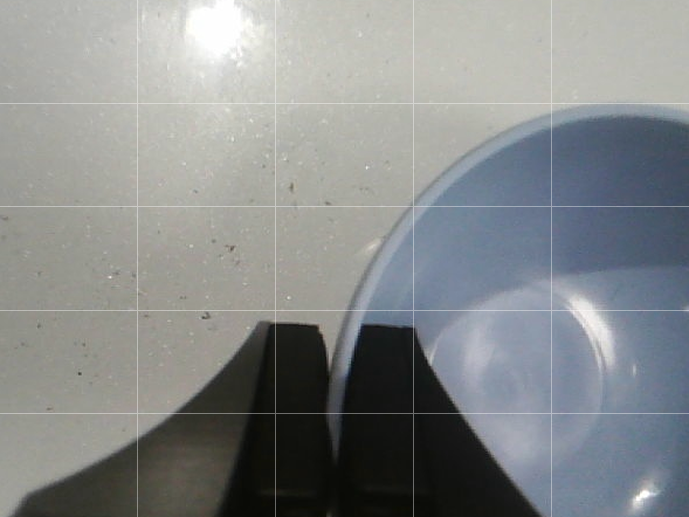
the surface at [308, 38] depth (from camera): 20 cm
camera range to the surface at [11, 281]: 18 cm
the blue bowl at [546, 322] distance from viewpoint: 17 cm
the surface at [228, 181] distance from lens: 19 cm
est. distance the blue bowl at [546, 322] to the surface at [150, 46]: 16 cm
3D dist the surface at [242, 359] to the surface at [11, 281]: 12 cm
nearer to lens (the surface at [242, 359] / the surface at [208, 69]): the surface at [242, 359]
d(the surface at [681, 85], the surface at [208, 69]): 17 cm
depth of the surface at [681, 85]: 21 cm
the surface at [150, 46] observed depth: 19 cm
